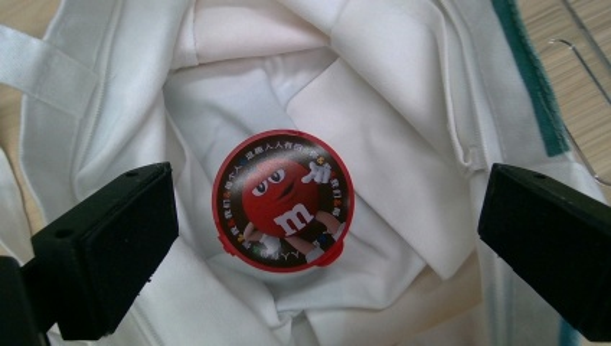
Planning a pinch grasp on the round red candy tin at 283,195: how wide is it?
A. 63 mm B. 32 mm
A
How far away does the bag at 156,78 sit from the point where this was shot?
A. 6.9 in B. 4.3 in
A
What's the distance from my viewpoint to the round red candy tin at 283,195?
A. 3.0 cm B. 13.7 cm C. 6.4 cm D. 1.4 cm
B
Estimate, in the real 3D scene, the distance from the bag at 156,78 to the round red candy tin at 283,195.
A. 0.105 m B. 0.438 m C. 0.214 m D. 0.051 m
A
